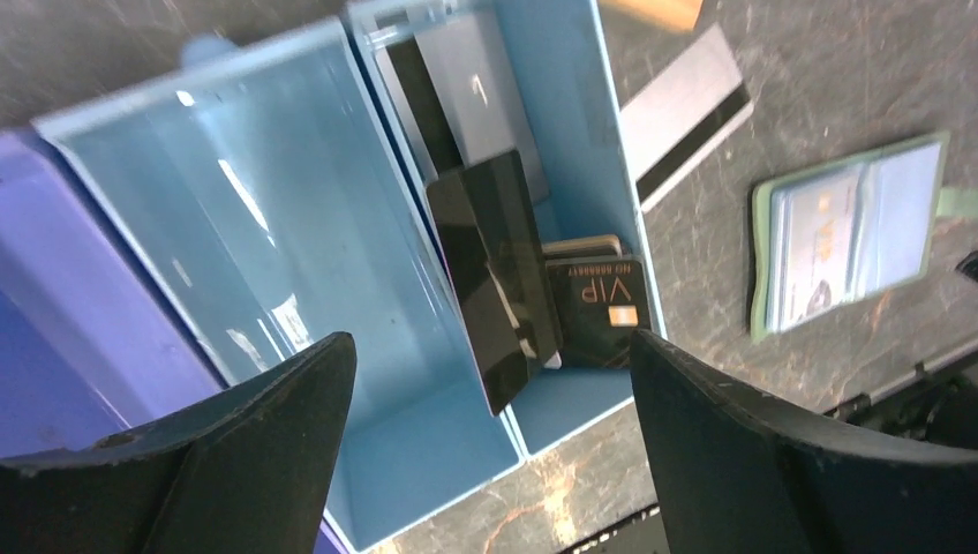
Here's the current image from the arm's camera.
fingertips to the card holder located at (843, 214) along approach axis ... 14.1 cm.
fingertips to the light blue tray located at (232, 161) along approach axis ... 8.0 cm.
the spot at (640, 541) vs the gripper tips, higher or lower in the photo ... Lower.
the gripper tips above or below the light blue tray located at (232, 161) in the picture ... Below.
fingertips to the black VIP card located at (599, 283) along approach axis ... 4.4 cm.
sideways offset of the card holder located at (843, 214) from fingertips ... 21.5 cm to the right.
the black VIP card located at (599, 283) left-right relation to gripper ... Right.
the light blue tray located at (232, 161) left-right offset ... 10.2 cm to the left.
